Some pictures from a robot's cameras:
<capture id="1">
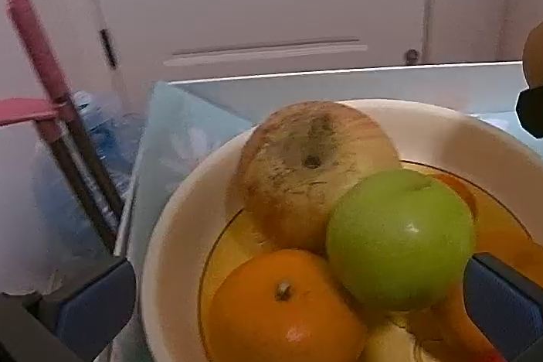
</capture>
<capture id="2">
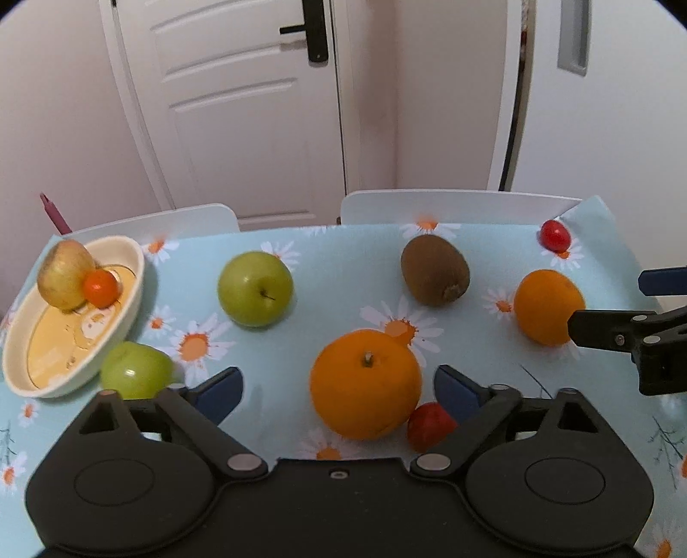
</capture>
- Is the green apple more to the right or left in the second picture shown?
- left
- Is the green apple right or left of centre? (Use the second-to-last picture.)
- right
